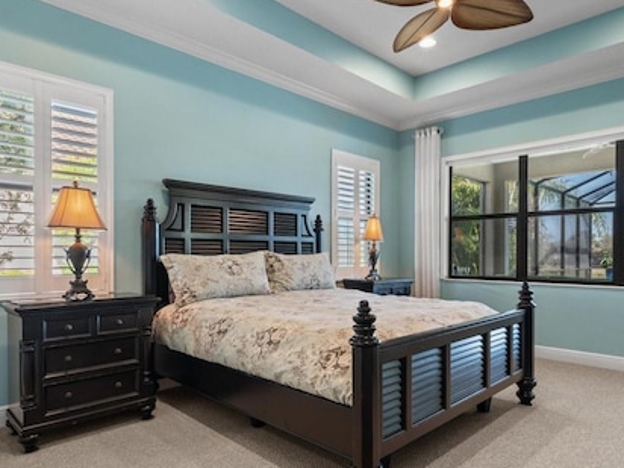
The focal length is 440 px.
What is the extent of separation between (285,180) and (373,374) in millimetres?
3087

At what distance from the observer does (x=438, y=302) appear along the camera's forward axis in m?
3.20

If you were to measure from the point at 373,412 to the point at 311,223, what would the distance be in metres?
3.20

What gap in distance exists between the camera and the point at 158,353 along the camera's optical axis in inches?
128

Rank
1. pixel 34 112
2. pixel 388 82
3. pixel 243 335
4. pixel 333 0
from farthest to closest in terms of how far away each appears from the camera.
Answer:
pixel 388 82 → pixel 333 0 → pixel 34 112 → pixel 243 335

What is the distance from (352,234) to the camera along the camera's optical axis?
213 inches

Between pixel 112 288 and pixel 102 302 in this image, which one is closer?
pixel 102 302

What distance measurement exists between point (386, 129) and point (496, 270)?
2.30 m

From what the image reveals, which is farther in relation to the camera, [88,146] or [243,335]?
[88,146]

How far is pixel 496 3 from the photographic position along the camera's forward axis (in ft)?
8.77

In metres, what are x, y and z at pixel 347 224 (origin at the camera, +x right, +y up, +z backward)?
(0.43, 0.10, -5.35)

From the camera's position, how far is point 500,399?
3.30 m

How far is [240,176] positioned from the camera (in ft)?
13.8

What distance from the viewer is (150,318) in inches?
114

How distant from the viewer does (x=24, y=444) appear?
2.33m

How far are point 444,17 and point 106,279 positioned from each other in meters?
2.95

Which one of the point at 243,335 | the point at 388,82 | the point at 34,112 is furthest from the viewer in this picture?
the point at 388,82

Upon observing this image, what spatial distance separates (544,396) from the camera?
335 cm

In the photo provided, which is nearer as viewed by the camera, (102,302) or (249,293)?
(102,302)

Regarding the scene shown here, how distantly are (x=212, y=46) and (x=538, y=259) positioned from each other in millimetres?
4092

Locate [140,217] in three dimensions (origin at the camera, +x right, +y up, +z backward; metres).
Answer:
(-1.38, 0.13, -3.47)

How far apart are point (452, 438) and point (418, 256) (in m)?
3.28

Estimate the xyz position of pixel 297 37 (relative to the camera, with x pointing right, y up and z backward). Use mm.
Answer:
(-129, 1705, -3900)
